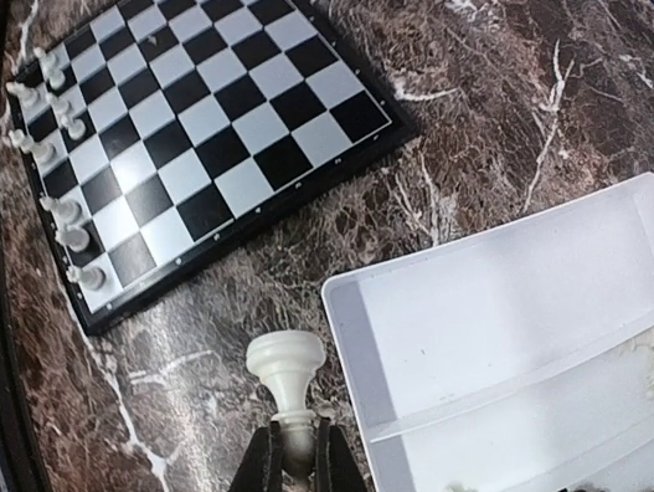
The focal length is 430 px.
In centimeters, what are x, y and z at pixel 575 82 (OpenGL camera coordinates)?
(21.6, 13.6, -30.5)

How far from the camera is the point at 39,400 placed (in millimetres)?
278

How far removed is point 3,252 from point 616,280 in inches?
20.03

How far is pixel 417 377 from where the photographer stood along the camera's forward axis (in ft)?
0.888

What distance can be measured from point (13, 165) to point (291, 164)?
0.270 metres

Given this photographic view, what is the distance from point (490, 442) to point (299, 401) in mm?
226

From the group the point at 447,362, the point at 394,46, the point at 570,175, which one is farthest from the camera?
the point at 394,46

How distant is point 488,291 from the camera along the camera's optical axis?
278mm

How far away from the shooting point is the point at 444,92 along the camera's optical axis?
0.308m

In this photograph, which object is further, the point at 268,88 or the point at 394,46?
the point at 394,46

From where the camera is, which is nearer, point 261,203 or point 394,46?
point 261,203

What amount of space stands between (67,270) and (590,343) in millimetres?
390

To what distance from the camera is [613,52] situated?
310mm

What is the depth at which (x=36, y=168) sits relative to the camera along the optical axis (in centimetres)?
29.6

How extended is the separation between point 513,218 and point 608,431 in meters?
0.181

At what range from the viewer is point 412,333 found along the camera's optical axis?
0.276 metres

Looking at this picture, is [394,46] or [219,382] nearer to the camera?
[219,382]

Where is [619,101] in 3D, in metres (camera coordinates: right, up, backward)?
(0.261, 0.123, -0.301)

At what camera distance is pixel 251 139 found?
11.41 inches

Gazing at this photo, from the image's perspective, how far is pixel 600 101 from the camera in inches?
11.87

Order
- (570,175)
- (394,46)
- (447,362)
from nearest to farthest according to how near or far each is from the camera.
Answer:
(447,362), (570,175), (394,46)

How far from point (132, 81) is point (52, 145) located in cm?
8.7

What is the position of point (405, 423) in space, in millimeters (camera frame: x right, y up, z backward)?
(52, -115, -258)
